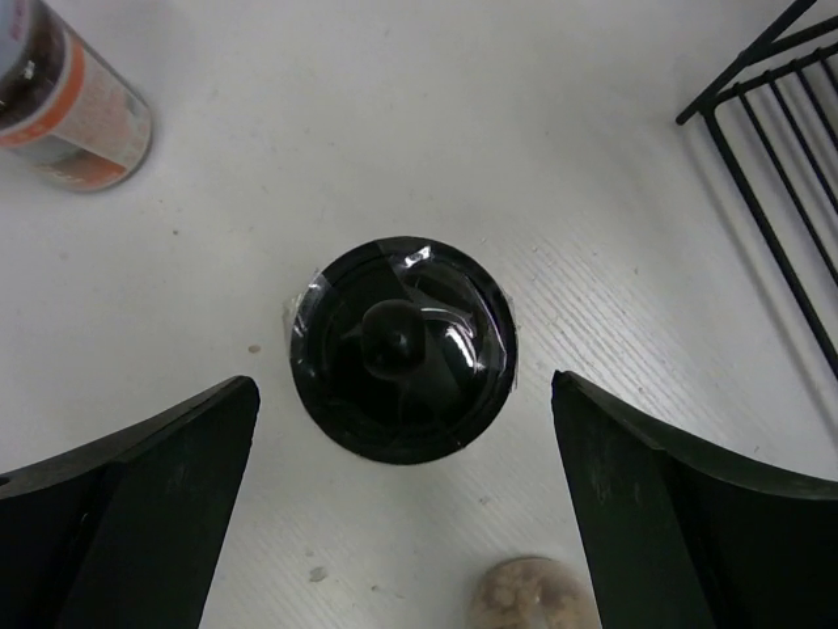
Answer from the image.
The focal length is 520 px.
(1) How far apart are the fingertips and the red-lidded jar at <73, 118>?
Solution: about 17.2 cm
